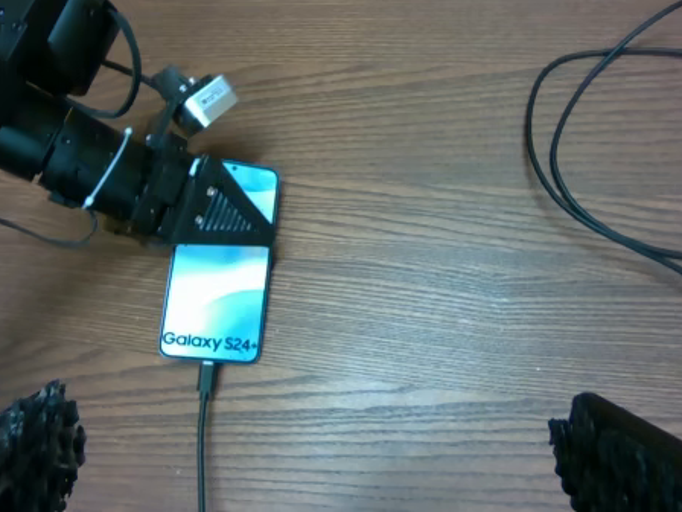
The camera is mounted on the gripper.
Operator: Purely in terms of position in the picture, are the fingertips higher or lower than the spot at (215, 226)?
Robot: lower
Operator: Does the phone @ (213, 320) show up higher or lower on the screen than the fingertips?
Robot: higher
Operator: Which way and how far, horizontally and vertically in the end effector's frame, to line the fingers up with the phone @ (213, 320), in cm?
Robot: 9.1 left, then 14.6 down
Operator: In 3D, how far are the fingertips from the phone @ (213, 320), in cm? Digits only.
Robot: 30.1
